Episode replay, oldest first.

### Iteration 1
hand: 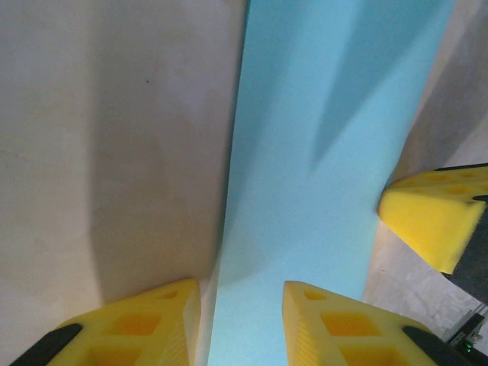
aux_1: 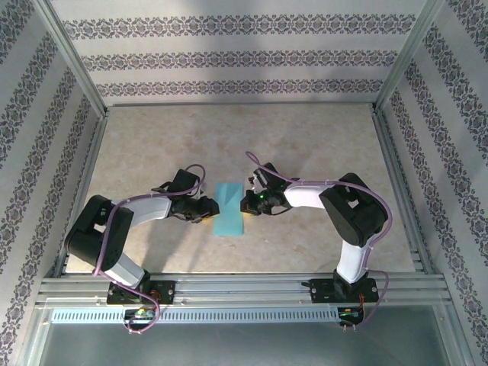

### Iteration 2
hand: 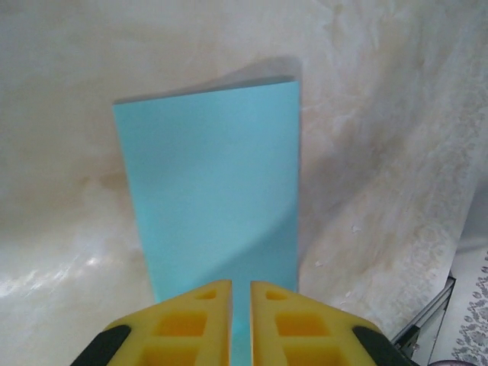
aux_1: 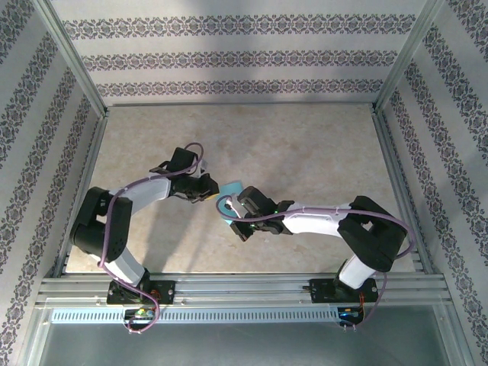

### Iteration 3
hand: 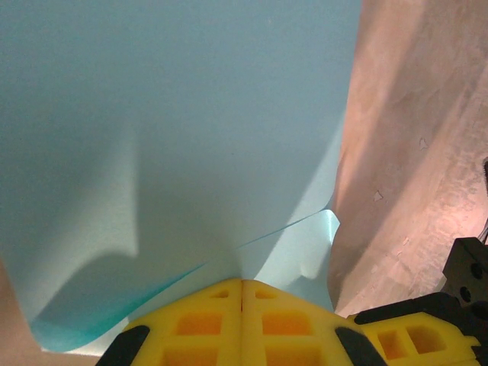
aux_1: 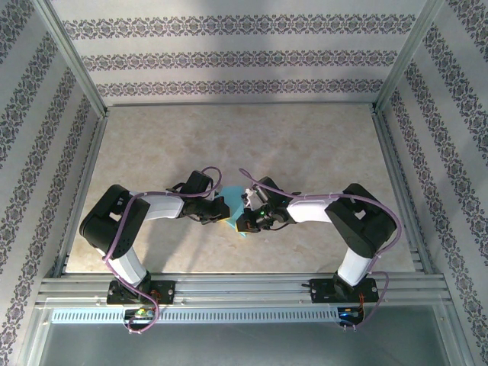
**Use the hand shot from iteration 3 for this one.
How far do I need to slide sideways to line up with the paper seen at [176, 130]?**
That's 1.4 cm left.

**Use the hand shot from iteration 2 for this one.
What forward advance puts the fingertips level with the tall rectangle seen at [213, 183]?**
Estimated 6.0 cm.

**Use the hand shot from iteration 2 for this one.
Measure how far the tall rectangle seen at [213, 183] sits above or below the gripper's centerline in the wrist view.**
Jog 1.0 cm up.

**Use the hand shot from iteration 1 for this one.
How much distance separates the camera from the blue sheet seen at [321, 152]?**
Approximately 10.8 cm.

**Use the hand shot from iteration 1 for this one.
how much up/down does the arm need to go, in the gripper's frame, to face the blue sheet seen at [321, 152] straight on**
Shift 3.5 cm up to line up.

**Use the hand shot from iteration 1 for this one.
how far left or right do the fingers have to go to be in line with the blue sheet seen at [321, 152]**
Just about 2.9 cm right.

